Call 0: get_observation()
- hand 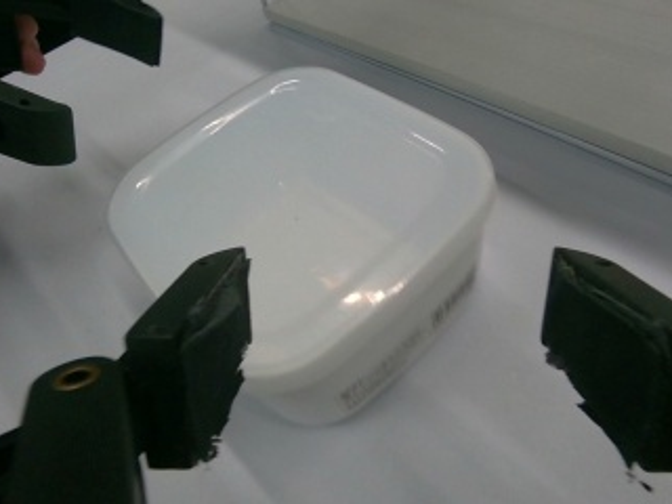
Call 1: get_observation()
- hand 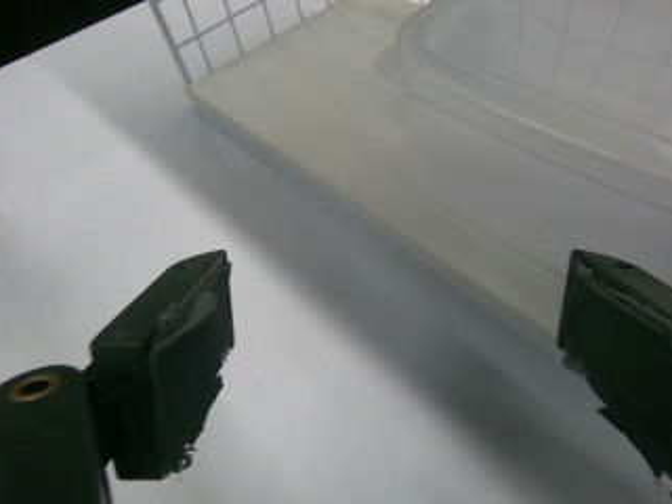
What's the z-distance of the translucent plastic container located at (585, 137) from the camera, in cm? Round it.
11

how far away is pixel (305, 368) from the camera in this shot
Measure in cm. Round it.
17

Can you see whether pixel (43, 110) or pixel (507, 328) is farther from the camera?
pixel (43, 110)

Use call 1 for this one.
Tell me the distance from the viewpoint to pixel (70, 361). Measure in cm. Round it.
19

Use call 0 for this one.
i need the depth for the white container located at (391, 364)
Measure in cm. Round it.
17

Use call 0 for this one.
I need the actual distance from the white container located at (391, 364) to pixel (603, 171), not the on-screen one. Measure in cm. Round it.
14

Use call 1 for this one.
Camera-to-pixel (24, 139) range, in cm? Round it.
29

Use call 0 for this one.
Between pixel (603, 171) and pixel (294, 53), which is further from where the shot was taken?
pixel (294, 53)

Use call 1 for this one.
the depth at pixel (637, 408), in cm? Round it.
7

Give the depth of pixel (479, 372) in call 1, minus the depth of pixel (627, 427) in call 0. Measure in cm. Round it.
9

